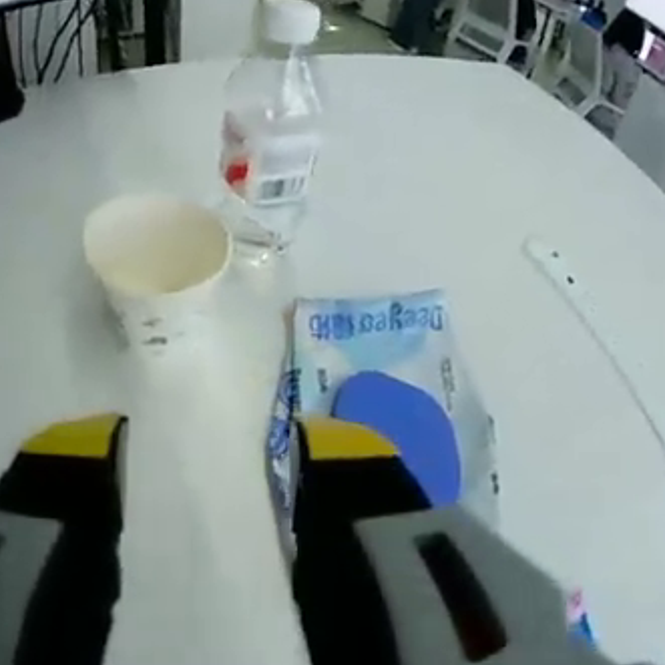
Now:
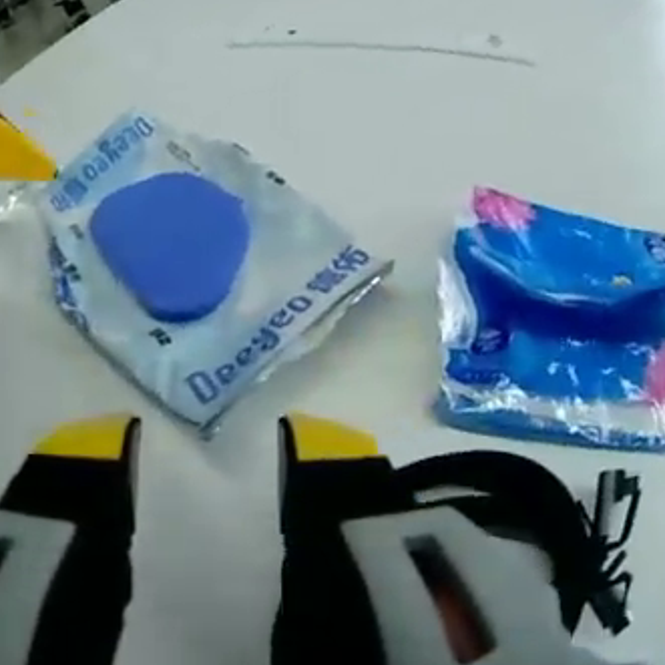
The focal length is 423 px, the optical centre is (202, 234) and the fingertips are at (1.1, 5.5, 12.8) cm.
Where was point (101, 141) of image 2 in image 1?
[395, 301]
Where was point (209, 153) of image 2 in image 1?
[467, 403]
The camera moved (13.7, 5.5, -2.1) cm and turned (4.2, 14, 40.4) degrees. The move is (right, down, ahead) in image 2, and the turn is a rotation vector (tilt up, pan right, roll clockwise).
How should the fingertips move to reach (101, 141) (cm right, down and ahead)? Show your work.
Same point in image 1: (395, 301)
Lens distortion: too large to triangulate
Depth: about 28.2 cm
Right of the camera: about -7.0 cm
Down from the camera: about -6.4 cm
From the fingertips = (right, down, depth) - fingertips = (-7.0, -6.4, 28.2) - (1.1, 5.5, 12.8) = (-8.1, -11.9, 15.4) cm
If I closed now, would that point be between the fingertips? no
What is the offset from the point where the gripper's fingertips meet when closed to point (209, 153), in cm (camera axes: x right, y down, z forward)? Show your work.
Same point in image 1: (467, 403)
Lens distortion: too large to triangulate
Depth: about 24.9 cm
Right of the camera = (x - centre x) * depth / focal length = (209 - 202) * 24.9 / 423 = 0.4 cm
Down from the camera = (y - centre y) * depth / focal length = (153 - 234) * 24.9 / 423 = -4.8 cm
From the fingertips = (right, down, depth) - fingertips = (0.4, -4.8, 24.9) - (1.1, 5.5, 12.8) = (-0.7, -10.3, 12.1) cm
If I closed now, would that point be between the fingertips? no
